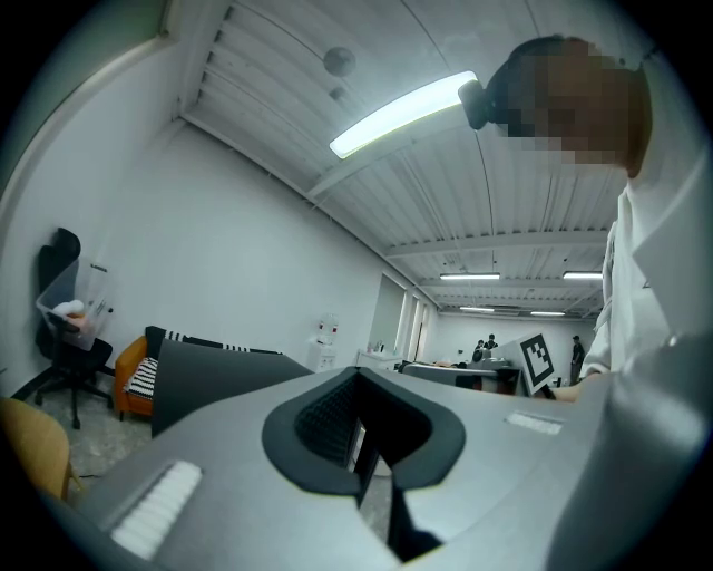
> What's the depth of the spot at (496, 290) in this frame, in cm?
349.1cm.
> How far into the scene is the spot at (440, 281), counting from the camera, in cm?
368.8cm.
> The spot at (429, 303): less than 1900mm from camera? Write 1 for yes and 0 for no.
0
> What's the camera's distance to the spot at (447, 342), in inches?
164.1in.
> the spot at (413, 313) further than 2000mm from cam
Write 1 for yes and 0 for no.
1
